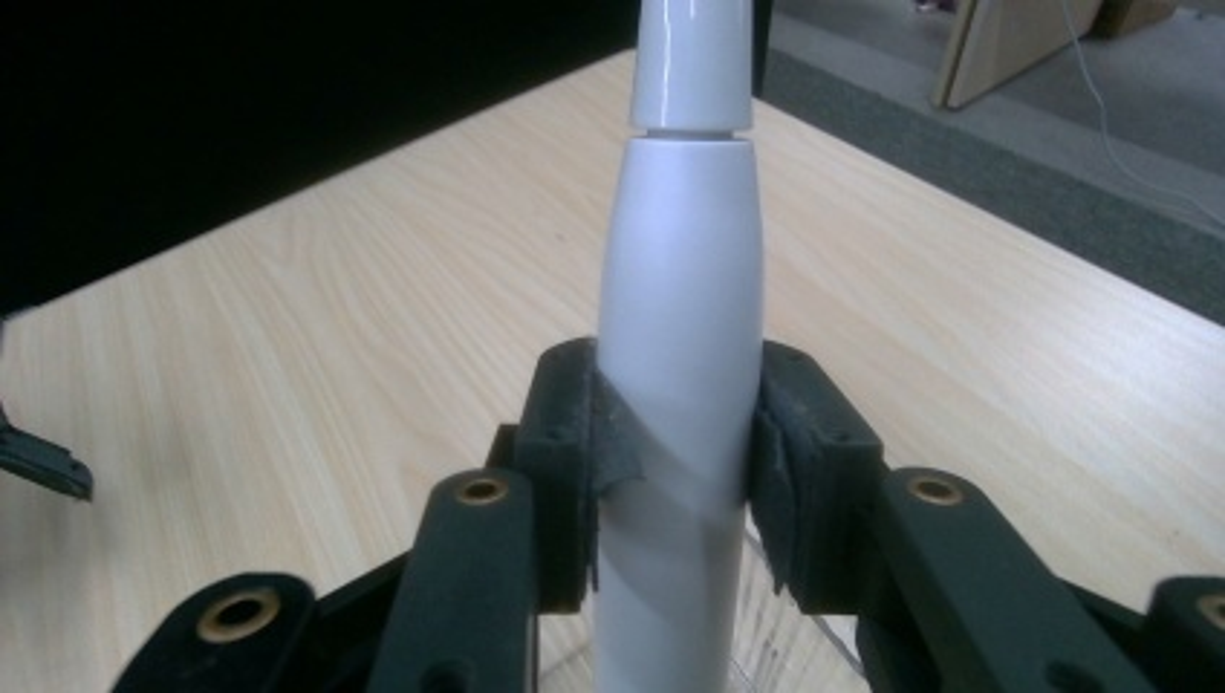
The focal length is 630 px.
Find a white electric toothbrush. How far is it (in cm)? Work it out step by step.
Pixel: (677, 347)
Edges: (599, 345), (761, 347)
Apparent size = sqrt((761 - 599)^2 + (347 - 345)^2) = 162 px
Real size ≈ 2.2 cm
Distance from the camera = focal length * real size / apparent size = 630 * 2.2 / 162 = 8.6 cm
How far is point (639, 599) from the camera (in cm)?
9.5
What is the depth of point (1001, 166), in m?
1.458
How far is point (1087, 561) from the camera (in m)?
0.238
